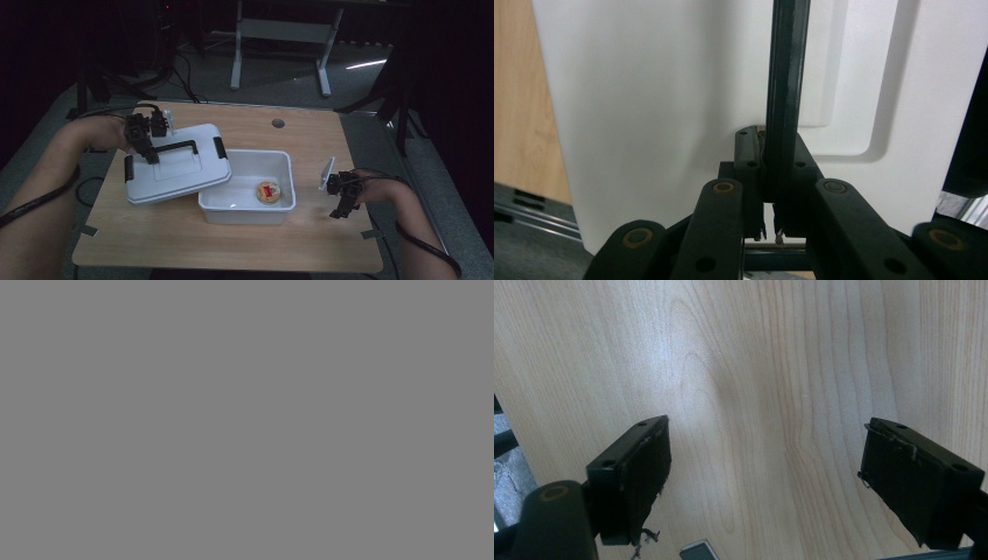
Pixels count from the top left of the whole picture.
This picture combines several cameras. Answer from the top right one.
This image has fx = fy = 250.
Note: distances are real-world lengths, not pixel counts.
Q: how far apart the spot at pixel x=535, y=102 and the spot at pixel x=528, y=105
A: 1.0 cm
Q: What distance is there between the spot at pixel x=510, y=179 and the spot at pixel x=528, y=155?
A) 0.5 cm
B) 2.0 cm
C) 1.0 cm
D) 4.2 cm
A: D
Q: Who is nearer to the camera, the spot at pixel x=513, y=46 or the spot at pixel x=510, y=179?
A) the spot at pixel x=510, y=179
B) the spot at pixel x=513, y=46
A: B
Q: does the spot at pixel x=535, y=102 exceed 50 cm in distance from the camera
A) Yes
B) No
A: B
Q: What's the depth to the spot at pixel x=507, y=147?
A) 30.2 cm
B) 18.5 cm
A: A
